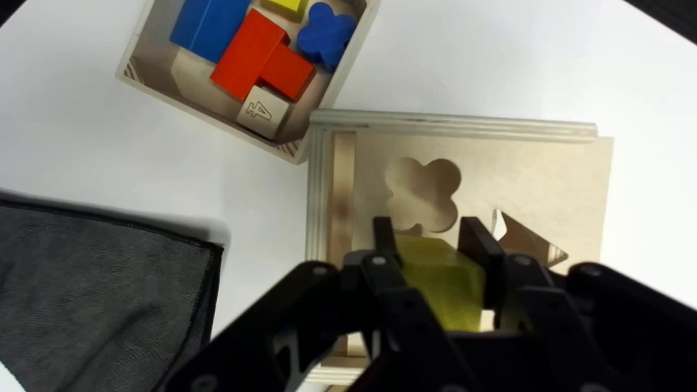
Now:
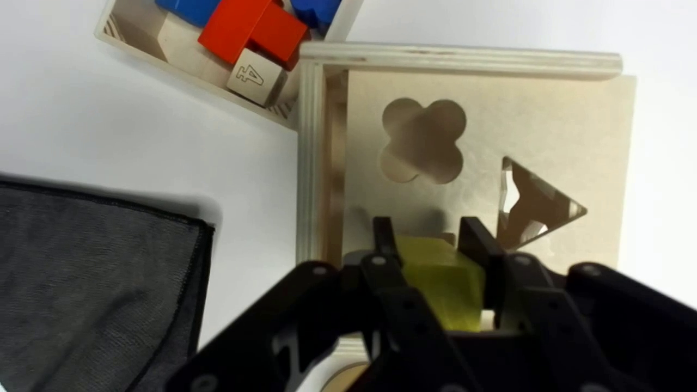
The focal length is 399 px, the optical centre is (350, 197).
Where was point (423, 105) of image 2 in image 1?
[423, 164]
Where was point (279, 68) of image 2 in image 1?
[286, 104]
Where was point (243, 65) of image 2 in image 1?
[252, 101]
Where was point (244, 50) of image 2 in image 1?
[253, 87]
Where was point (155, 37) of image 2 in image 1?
[168, 69]
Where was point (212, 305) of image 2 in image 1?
[219, 317]
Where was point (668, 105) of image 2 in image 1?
[650, 138]
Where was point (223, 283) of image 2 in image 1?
[231, 299]
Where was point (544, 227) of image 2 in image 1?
hidden
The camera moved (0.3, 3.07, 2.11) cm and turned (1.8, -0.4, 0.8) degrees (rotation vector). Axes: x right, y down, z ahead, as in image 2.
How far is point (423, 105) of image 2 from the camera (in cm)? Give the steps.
In image 1: (423, 164)
Lens distortion: small
Corrected for the turn = (423, 164) rotated by (-1.8, 0.4, -0.8) degrees = (425, 176)
Parallax in y = 176 - 105 = 71 px
Pixels from centre = 176 - 197 = -21 px
Depth = (focal length * move down - pixels from centre * move ahead) / parallax = (399 * 3.07 - (-21) * 2.11) / 71 = (1224.93 - (-44.31)) / 71 = 1269.24 / 71 = 17.9 cm
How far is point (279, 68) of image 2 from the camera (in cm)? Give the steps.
In image 1: (286, 104)
Lens distortion: small
Corrected for the turn = (286, 104) rotated by (-1.8, 0.4, -0.8) degrees = (288, 118)
Parallax in y = 118 - 68 = 50 px
Pixels from centre = 118 - 197 = -79 px
Depth = (focal length * move down - pixels from centre * move ahead) / parallax = (399 * 3.07 - (-79) * 2.11) / 50 = (1224.93 - (-166.69)) / 50 = 1391.62 / 50 = 27.8 cm
